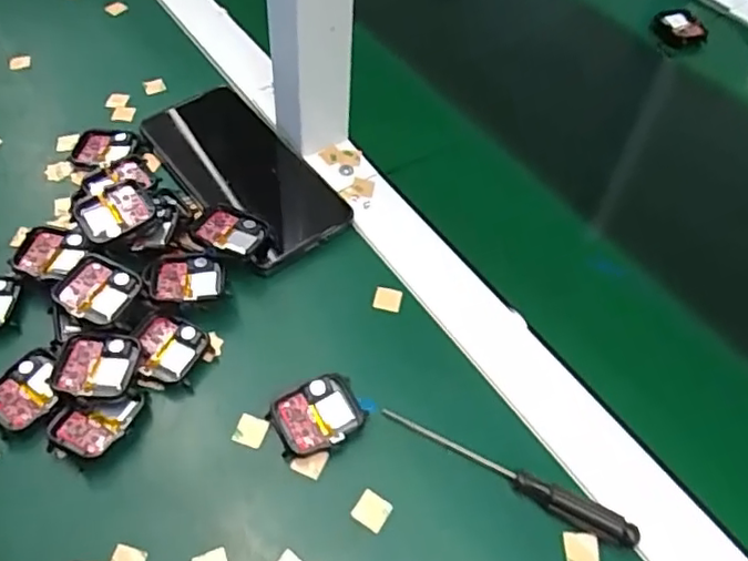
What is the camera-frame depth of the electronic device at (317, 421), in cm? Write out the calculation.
Opposite edges: (280, 440), (357, 399)
Actual size across the view ≈ 4.6 cm
Apparent size = √((357 - 280)² + (440 - 399)²) = 87 px
Focal length ≈ 670 px
Depth = focal length · actual size / apparent size = 670 · 4.6 / 87 = 35.4 cm
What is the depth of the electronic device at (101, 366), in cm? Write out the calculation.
Opposite edges: (55, 366), (137, 366)
Actual size across the view ≈ 4.5 cm
Apparent size = 137 - 55 = 82 px
Depth = focal length · actual size / apparent size = 670 · 4.5 / 82 = 36.8 cm
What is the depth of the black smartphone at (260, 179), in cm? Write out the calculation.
Opposite edges: (176, 105), (314, 247)
Actual size across the view ≈ 13.8 cm
Apparent size = √((314 - 176)² + (247 - 105)²) = 198 px
Depth = focal length · actual size / apparent size = 670 · 13.8 / 198 = 46.7 cm
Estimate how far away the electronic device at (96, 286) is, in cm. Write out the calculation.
Opposite edges: (119, 264), (75, 318)
Actual size across the view ≈ 4.0 cm
Apparent size = √((119 - 75)² + (318 - 264)²) = 70 px
Depth = focal length · actual size / apparent size = 670 · 4.0 / 70 = 38.3 cm
